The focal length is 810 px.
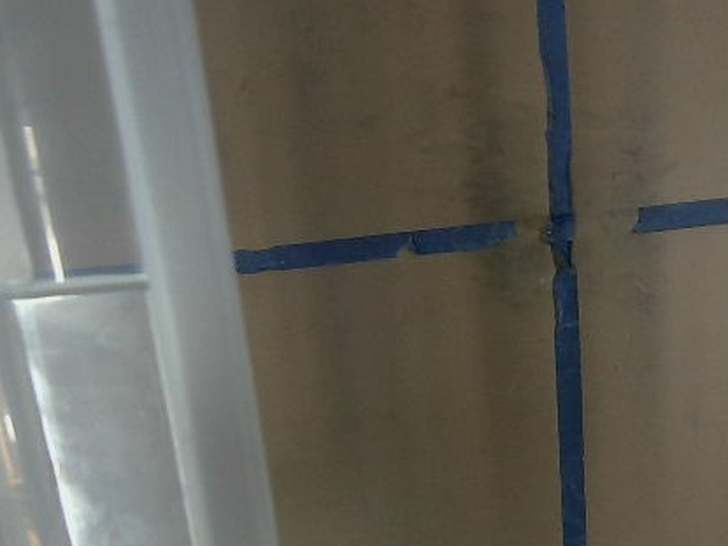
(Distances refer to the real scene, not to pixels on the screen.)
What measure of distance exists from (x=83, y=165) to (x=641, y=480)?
0.855 ft

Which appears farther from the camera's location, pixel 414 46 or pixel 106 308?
pixel 106 308

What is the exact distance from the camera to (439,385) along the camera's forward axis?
33.2 cm

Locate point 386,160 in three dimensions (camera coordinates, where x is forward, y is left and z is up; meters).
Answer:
(0.309, -0.009, 0.042)

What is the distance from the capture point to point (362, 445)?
0.34 metres

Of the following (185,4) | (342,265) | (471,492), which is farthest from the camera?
(471,492)

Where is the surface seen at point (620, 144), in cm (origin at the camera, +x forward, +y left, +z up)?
(30.6, -9.6, 4.8)

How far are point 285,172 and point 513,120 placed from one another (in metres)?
0.09

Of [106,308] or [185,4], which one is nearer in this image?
[185,4]

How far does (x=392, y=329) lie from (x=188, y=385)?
3.43 inches

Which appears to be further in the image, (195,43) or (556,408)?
(556,408)

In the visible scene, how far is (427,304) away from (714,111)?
129 mm

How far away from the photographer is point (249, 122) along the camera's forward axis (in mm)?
306

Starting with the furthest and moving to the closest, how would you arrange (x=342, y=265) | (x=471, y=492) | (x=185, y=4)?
(x=471, y=492)
(x=342, y=265)
(x=185, y=4)

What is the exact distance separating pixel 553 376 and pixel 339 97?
0.462ft

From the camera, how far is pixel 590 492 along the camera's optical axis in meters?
0.34

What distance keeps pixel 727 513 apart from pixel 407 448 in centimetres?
14.1

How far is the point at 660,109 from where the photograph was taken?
0.993ft

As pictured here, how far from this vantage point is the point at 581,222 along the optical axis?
0.31 m

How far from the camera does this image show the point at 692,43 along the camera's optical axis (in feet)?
0.97

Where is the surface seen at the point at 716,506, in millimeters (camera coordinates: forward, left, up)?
(345, -152, -100)

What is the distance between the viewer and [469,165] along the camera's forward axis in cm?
30.9

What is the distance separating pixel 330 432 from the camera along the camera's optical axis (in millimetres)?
338
